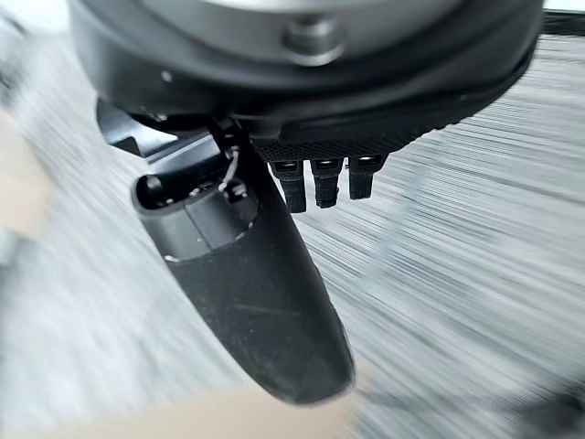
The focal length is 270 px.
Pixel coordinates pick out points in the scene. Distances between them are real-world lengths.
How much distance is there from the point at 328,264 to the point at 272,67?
2.081 feet

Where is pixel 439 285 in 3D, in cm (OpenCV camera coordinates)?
(29.1, 11.1, 54.2)

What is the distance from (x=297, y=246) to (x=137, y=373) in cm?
111.7

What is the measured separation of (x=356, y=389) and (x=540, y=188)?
0.502 m

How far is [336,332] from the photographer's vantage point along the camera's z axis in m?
0.071

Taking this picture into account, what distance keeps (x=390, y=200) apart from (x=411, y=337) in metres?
0.280

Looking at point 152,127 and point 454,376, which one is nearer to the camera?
point 152,127

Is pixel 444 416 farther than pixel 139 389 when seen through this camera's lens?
No

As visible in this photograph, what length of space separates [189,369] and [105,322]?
20.31 inches

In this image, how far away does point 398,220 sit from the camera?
0.592m

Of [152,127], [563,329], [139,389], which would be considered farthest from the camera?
[139,389]

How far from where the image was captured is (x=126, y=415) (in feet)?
0.549

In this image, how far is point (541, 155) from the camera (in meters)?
0.479

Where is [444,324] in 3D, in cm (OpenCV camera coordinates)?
(29.1, 17.9, 52.4)

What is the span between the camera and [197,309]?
64mm

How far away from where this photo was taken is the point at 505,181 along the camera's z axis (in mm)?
503

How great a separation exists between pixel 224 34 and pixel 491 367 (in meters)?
0.620

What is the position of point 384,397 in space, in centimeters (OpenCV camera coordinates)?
(18.1, 32.4, 53.5)

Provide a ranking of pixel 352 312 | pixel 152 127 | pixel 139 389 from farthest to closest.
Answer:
pixel 139 389 > pixel 352 312 > pixel 152 127

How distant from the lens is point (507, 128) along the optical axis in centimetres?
50.7

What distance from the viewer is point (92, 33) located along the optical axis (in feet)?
0.135

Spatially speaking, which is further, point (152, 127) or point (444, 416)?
point (444, 416)

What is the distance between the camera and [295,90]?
5.0cm
